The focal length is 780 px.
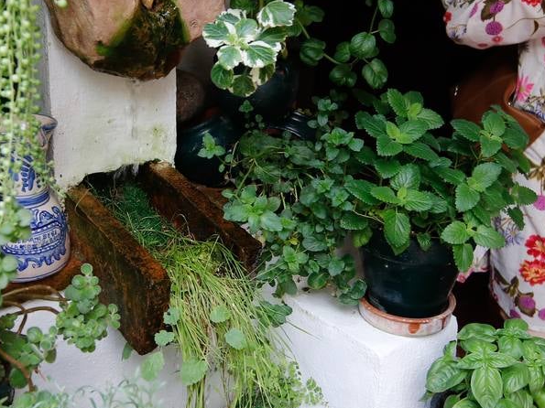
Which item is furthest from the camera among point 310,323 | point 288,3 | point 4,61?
point 310,323

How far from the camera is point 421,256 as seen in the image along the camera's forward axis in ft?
4.72

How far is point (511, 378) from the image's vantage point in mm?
1376

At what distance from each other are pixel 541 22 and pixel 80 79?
1011 millimetres

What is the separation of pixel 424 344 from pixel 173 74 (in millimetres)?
724

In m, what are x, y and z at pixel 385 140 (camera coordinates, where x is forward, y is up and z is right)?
(1.40, 0.11, 0.20)

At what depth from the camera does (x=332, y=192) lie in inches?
56.8

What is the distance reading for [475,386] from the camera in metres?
1.38

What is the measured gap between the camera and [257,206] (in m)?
1.45

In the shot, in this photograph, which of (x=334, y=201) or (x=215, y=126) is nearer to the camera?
(x=334, y=201)

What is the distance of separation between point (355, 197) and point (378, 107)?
206 millimetres

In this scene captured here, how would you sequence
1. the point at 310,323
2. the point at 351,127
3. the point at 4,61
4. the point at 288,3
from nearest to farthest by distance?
the point at 4,61 → the point at 288,3 → the point at 310,323 → the point at 351,127

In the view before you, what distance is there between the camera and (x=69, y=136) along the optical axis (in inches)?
58.2

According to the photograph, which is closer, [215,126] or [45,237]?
[45,237]

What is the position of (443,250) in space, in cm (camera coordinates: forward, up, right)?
(144, -8, 30)

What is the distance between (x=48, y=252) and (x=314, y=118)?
2.16 feet

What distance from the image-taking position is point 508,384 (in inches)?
54.0

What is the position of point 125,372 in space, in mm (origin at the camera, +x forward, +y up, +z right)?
(1598, -344, -301)

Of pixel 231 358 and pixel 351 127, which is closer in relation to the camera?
pixel 231 358

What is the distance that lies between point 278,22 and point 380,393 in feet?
2.40

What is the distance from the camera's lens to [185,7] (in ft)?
4.36

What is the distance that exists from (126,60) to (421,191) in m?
0.57

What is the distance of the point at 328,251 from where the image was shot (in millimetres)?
1514
